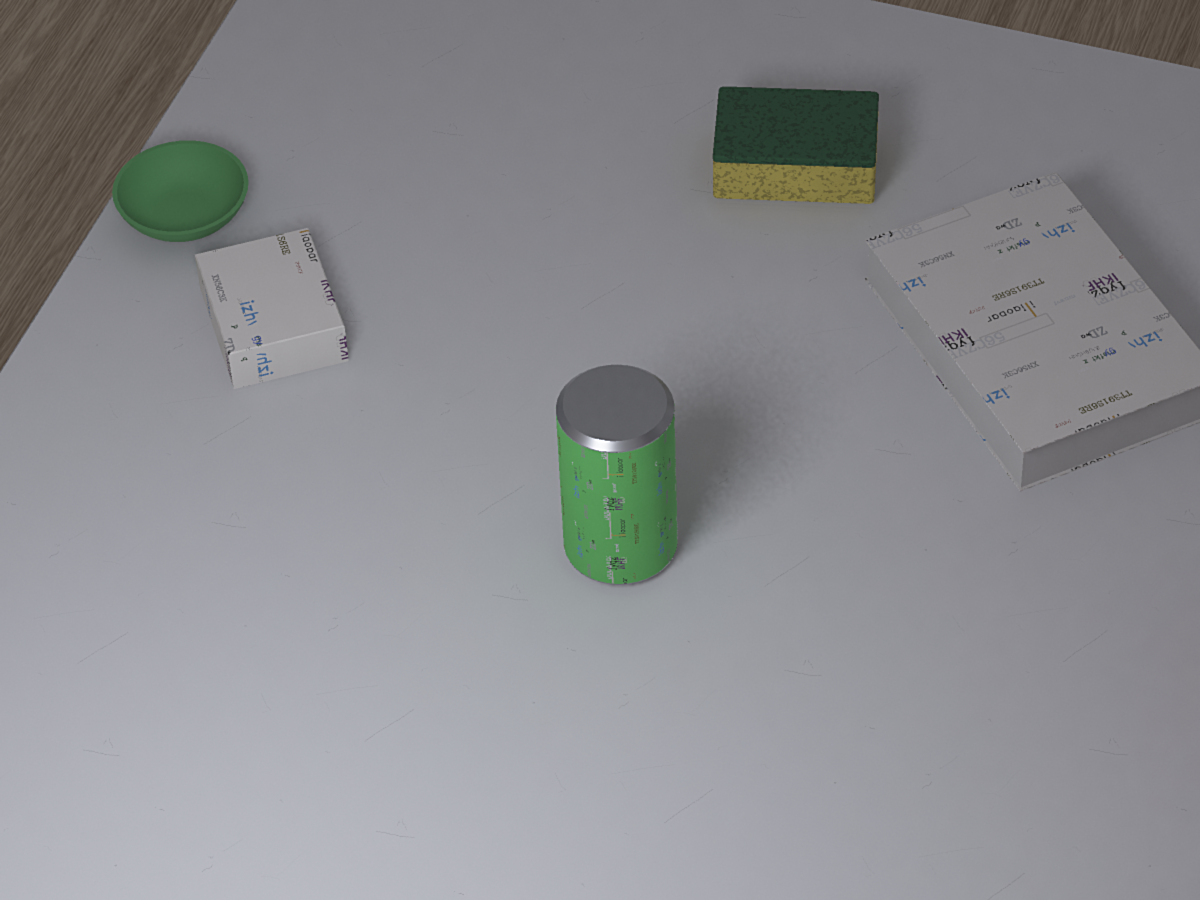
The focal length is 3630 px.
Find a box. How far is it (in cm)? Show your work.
Location: (271, 308)
Opposite edges: (211, 322), (331, 293)
Span in the image = sqrt((331 - 211)^2 + (322 - 293)^2) = 123 px
Physical span: about 7.5 cm
Distance from the camera = focal length * physical span / span in the image = 3630 * 7.5 / 123 = 221.3 cm
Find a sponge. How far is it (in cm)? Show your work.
Location: (795, 145)
Opposite edges: (714, 142), (876, 147)
Span in the image = sqrt((876 - 714)^2 + (147 - 142)^2) = 162 px
Physical span: about 10.1 cm
Distance from the camera = focal length * physical span / span in the image = 3630 * 10.1 / 162 = 226.3 cm
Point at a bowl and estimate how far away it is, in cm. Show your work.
Location: (180, 190)
Opposite edges: (112, 191), (247, 191)
Span in the image = 247 - 112 = 135 px
Physical span: about 8.5 cm
Distance from the camera = focal length * physical span / span in the image = 3630 * 8.5 / 135 = 228.6 cm
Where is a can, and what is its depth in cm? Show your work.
Location: (617, 473)
Opposite edges: (560, 476), (675, 473)
Span in the image = sqrt((675 - 560)^2 + (476 - 473)^2) = 115 px
Physical span: about 6.4 cm
Distance from the camera = focal length * physical span / span in the image = 3630 * 6.4 / 115 = 202.0 cm
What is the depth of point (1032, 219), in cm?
222.3
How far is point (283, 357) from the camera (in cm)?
218.8
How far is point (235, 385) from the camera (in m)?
2.193
